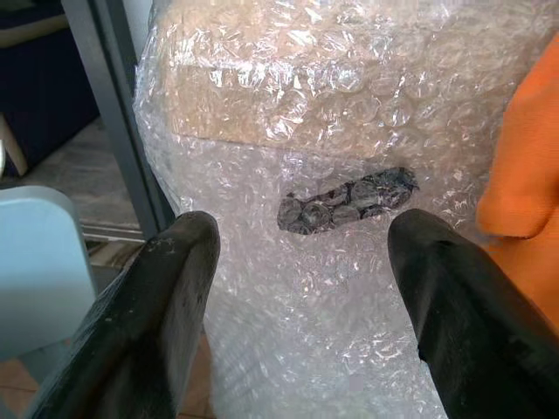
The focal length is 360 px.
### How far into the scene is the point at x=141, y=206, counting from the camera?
834 mm

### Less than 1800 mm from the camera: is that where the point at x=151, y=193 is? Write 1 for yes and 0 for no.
1

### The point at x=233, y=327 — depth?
182 mm

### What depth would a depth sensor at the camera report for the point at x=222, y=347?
203 mm

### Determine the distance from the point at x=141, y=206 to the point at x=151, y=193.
51 mm

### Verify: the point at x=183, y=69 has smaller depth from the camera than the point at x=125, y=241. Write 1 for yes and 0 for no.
1

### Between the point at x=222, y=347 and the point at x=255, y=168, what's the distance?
125 mm

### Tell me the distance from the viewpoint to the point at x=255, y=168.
125 mm

